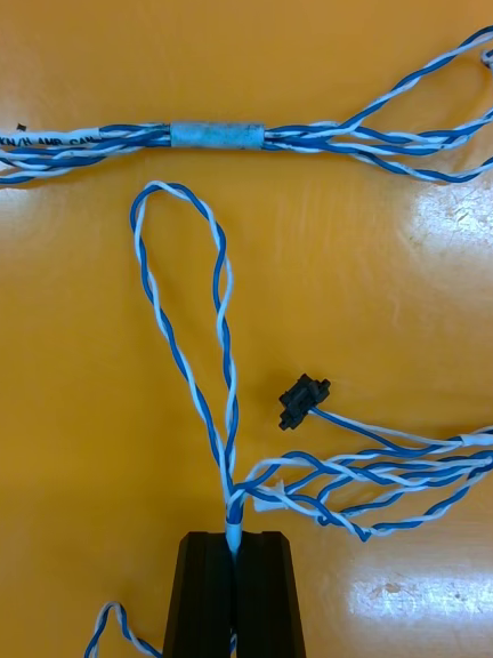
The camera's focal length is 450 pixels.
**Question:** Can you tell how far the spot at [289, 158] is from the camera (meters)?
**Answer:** about 0.100 m

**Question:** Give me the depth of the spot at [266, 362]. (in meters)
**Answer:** about 0.108 m

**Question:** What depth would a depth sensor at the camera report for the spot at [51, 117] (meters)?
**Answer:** about 0.094 m

